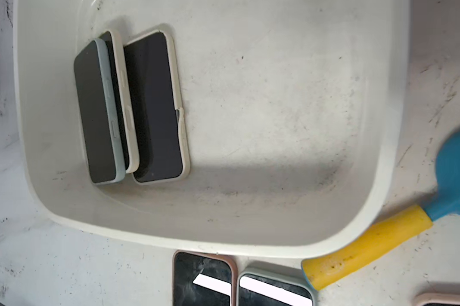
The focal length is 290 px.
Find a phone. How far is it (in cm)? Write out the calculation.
Location: (95, 112)
Opposite edges: (90, 42), (110, 182)
Size in pixels = √((110 − 90)² + (182 − 42)²) = 141 px
True size ≈ 14.8 cm
Depth = focal length × true size ÷ size in pixels = 290 × 14.8 ÷ 141 = 30.4 cm
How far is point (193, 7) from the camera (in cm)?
29.8
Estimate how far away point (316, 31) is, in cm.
24.4
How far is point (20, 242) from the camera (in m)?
0.480
